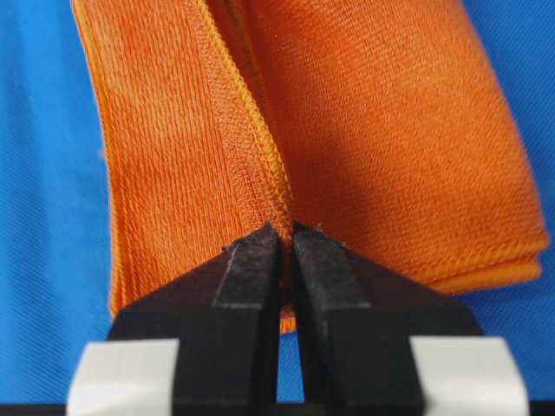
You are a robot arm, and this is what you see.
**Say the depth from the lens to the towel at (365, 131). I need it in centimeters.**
19.2

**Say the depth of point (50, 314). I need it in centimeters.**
21.2

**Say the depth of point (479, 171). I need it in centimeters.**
18.2

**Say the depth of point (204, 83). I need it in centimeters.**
20.6

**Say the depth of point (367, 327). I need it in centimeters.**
8.1

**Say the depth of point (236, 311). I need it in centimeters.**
8.7

